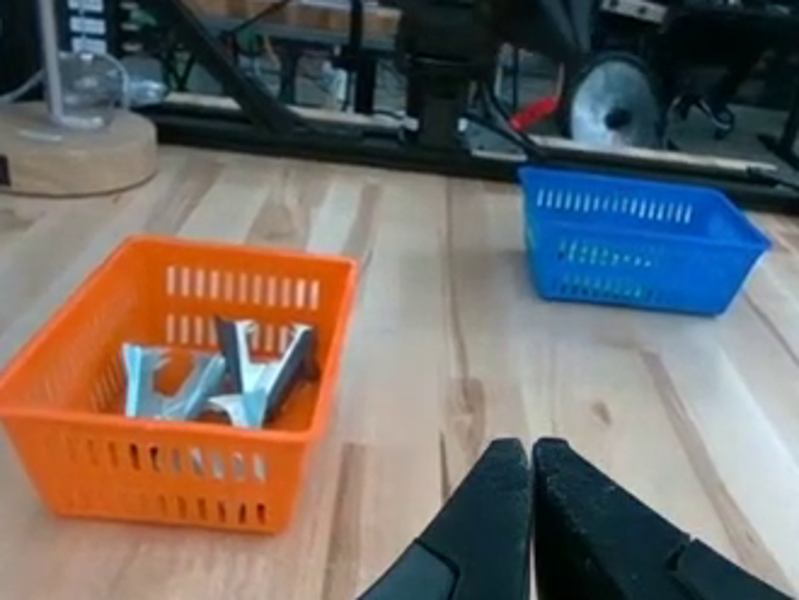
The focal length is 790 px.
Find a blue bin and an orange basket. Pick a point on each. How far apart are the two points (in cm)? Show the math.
Blue bin: at (650, 245), depth ≈ 48.3 cm
Orange basket: at (209, 475), depth ≈ 28.2 cm
Difference in the image plane ≈ 23.1 cm
Depth difference = 48.3 - 28.2 = 20.1 cm
Total distance = √(difference in the image plane² + depth difference²) = √(23.1² + 20.1²) = 30.6 cm
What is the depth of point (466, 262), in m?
0.552
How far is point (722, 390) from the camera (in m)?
0.443
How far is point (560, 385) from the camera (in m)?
0.424
